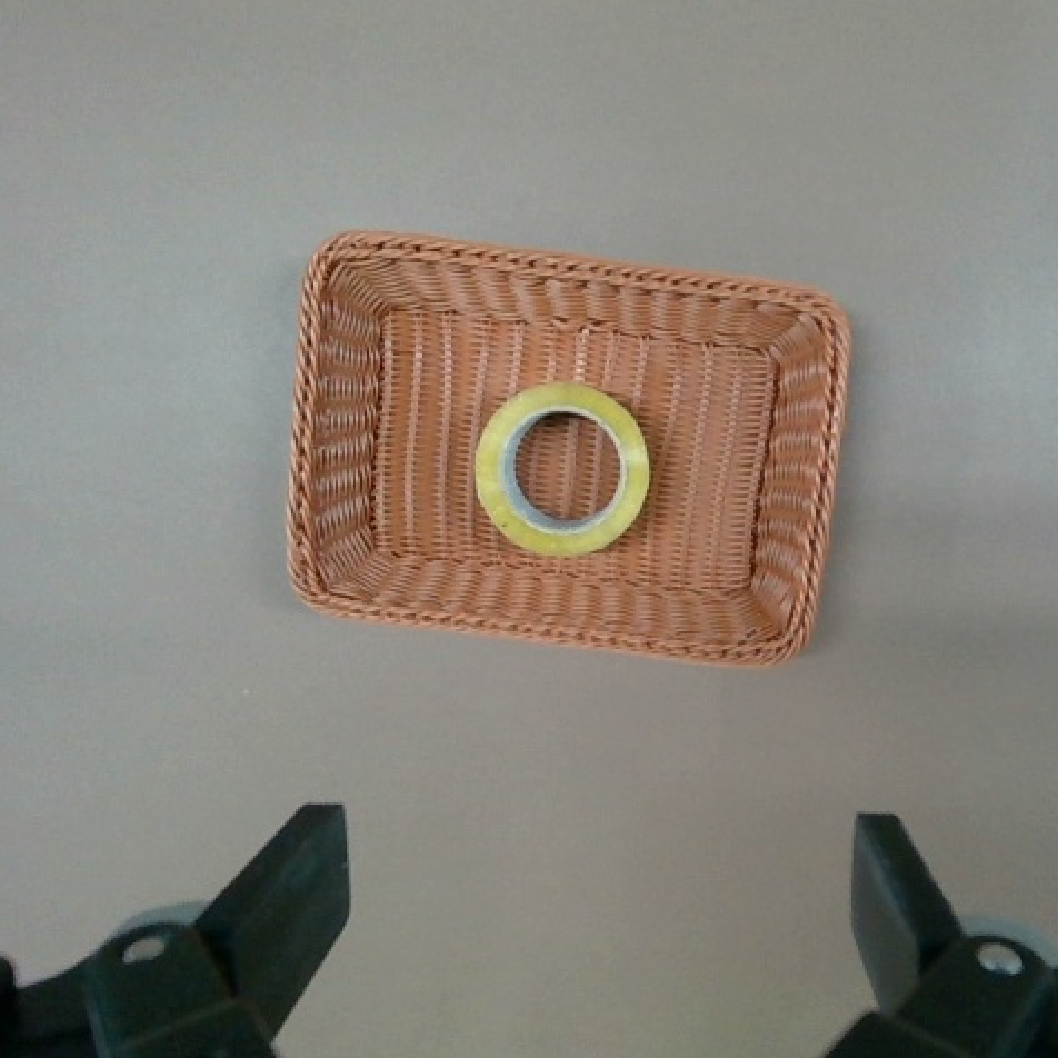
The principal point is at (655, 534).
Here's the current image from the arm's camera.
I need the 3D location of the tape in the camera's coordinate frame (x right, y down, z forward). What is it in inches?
[-2.9, 0.0, 22.1]
